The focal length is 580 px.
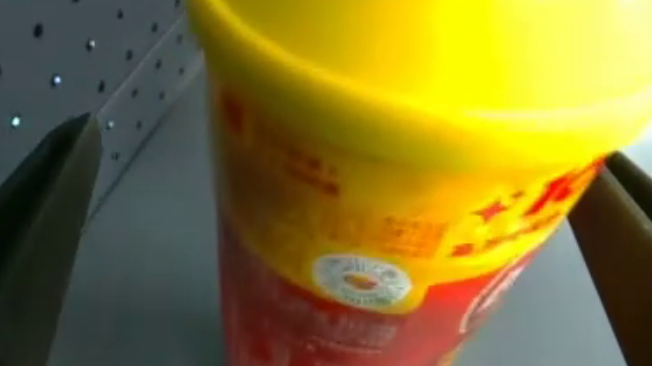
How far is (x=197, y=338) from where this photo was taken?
0.261 meters

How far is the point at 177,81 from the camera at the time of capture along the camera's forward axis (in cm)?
35.9

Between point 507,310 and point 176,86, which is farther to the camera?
point 176,86

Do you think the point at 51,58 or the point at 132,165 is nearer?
the point at 51,58

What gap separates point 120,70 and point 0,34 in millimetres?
91

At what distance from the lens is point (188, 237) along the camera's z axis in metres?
0.294

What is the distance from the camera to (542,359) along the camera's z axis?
0.268m

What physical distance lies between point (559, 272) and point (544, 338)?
0.039 metres

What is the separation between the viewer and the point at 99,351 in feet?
0.830

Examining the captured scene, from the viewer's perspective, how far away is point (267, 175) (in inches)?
3.24

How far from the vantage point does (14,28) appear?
0.212 metres

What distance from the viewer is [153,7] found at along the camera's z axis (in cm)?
31.1

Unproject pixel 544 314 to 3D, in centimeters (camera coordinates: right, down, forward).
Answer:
(10.2, 6.2, 28.2)

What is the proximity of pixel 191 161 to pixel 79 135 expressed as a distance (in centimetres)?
21.7

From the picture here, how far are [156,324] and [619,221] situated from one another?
213 millimetres

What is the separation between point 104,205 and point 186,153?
56 mm

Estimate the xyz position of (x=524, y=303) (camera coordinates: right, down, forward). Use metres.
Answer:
(0.094, 0.058, 0.284)

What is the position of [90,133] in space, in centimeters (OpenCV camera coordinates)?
(-5.0, -1.0, 11.7)

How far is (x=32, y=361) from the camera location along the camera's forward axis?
8.9cm

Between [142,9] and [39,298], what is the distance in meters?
0.243
